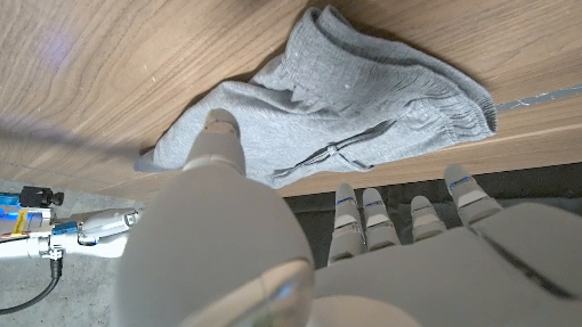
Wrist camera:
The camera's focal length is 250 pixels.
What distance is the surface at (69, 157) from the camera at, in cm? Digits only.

53.7

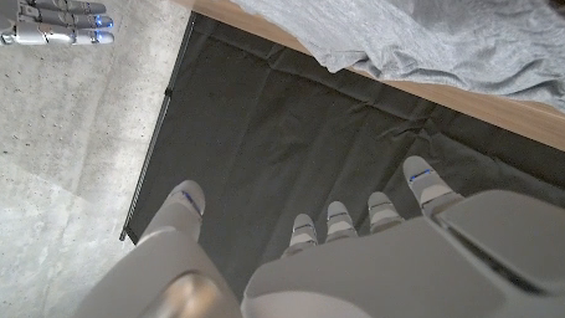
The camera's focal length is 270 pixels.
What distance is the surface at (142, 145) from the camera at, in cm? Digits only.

111.2

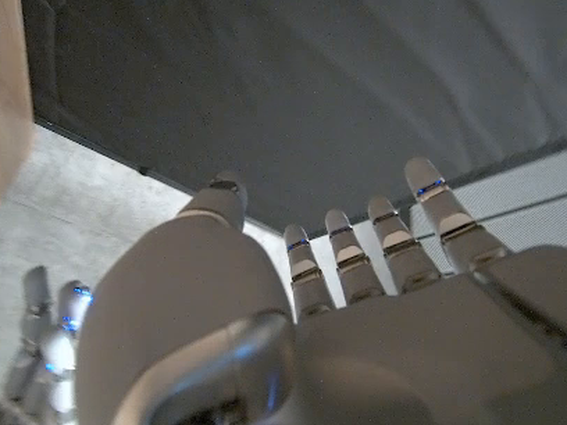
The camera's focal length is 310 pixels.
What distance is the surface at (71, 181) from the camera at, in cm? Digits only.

83.9

